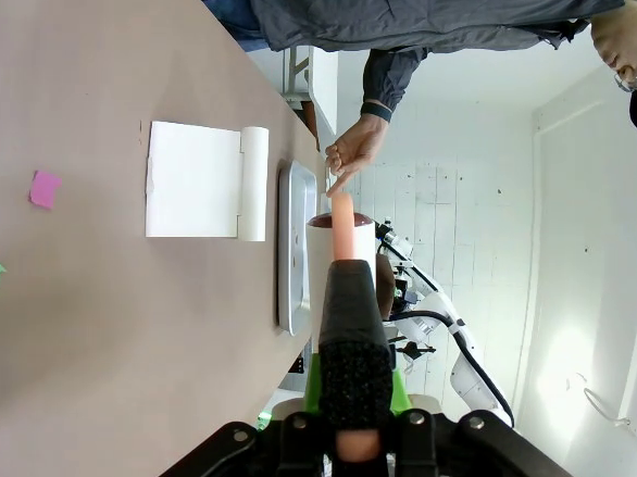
How far is pixel 566,68 from me, looking through this camera? Measure in m. Leave out the unit.
Answer:
2.46
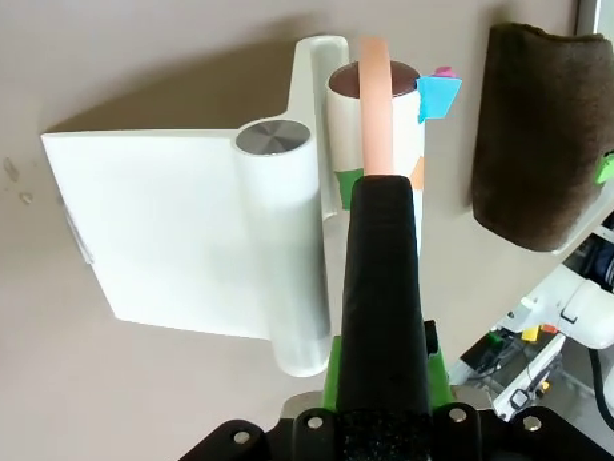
How far is the lint roller at 373,113 from me, looking through this camera? Measure in m. Leave out the unit.
Answer:
0.17
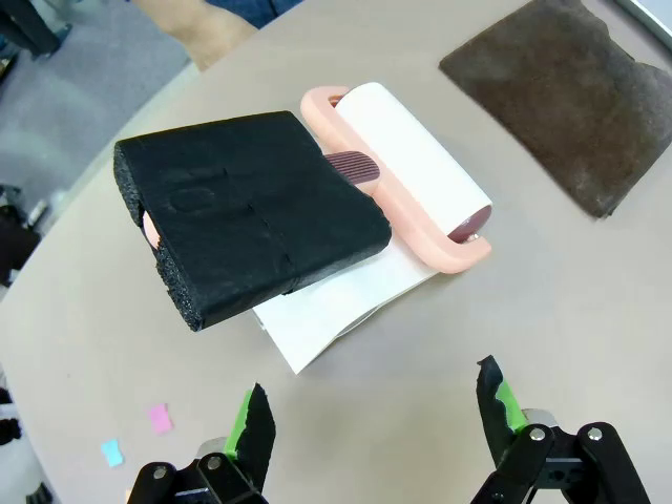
How far is the black block at 253,210 from me, looking through this camera? Measure in m. Leave out the unit.
Answer:
0.13
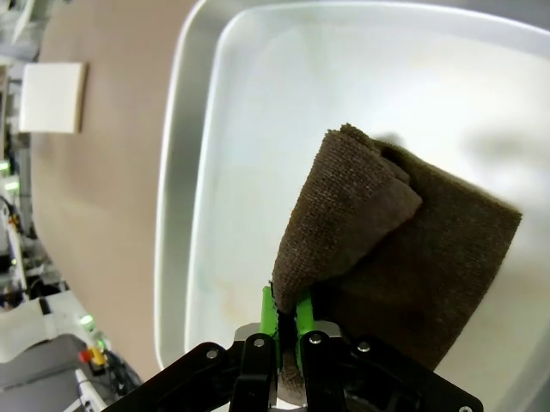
How far is the cloth at 404,249 from me, looking through this camera? Measure in m. Leave out the unit.
Answer:
0.14
